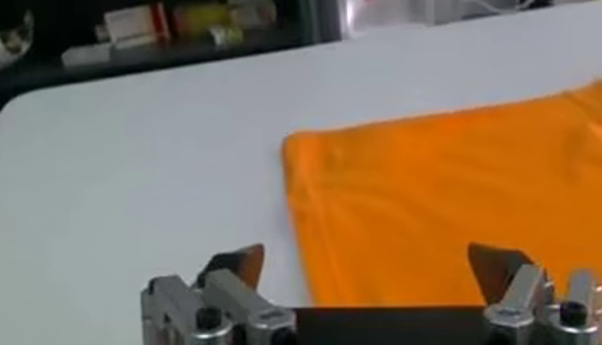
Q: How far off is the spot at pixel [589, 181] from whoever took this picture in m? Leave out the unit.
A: 0.348
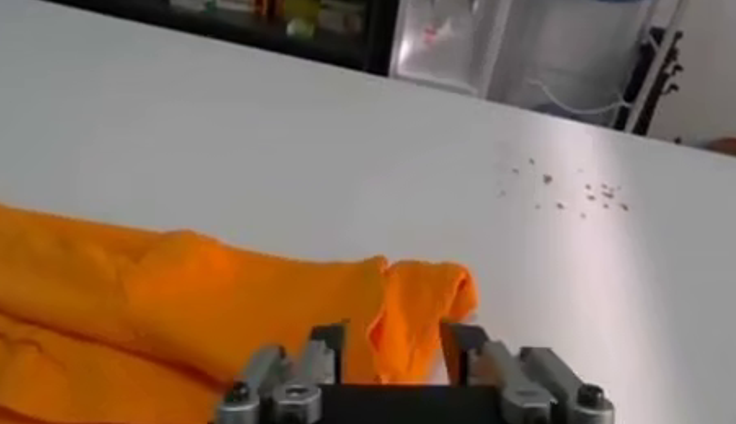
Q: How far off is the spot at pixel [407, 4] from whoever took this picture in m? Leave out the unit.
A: 1.475
